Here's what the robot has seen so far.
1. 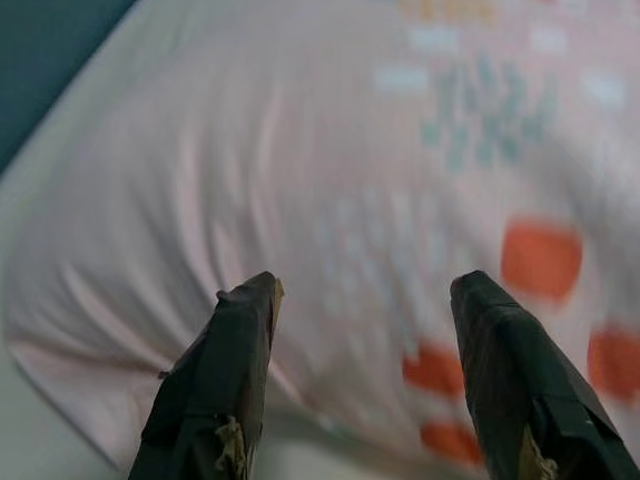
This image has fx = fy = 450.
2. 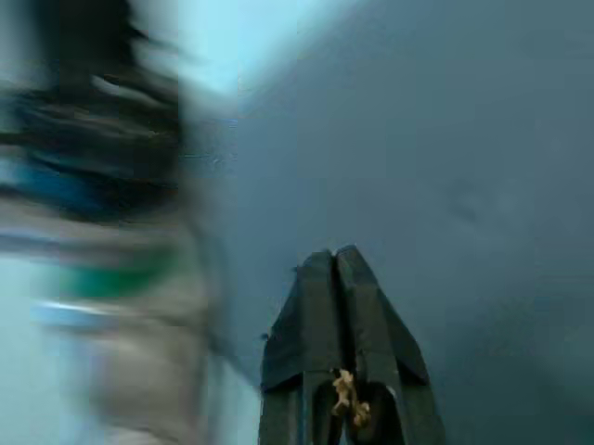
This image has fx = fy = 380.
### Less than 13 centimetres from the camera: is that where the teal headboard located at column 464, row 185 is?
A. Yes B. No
B

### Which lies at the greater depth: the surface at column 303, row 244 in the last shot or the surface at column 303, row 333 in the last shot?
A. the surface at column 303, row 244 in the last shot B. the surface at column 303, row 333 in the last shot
A

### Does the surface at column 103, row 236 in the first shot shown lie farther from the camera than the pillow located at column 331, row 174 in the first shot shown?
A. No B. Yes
B

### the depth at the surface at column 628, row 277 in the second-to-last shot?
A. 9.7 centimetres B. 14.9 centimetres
B

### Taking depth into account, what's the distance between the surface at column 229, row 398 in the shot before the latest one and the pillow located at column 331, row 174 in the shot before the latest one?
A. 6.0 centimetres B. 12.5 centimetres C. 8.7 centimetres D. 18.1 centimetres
B

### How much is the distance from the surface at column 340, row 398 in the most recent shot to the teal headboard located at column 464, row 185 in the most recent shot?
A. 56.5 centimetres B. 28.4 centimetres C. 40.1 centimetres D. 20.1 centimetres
D

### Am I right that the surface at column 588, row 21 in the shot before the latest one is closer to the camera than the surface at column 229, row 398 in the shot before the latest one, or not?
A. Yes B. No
B

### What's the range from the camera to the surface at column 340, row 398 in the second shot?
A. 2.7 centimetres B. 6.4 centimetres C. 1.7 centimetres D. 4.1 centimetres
B

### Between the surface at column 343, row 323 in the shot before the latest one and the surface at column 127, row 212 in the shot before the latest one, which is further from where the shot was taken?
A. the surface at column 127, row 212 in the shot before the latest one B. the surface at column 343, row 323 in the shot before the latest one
A

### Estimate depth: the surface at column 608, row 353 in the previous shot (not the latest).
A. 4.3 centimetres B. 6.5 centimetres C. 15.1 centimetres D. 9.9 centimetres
C

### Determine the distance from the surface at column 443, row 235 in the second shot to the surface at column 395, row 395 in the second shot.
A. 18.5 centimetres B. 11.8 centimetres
A

